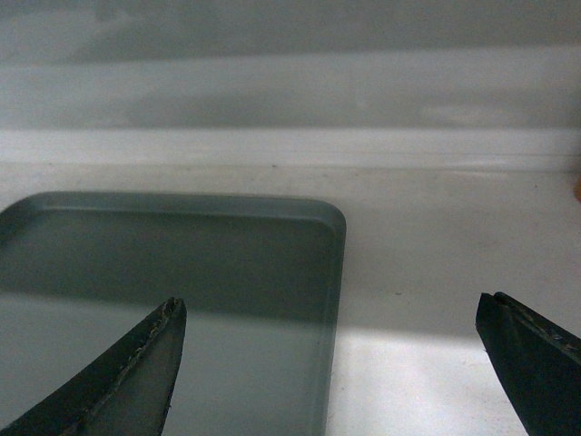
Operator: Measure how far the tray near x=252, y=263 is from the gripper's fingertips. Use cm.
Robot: 20.7 cm.
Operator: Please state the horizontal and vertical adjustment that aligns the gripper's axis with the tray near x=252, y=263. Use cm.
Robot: Left by 5.0 cm and down by 11.0 cm.
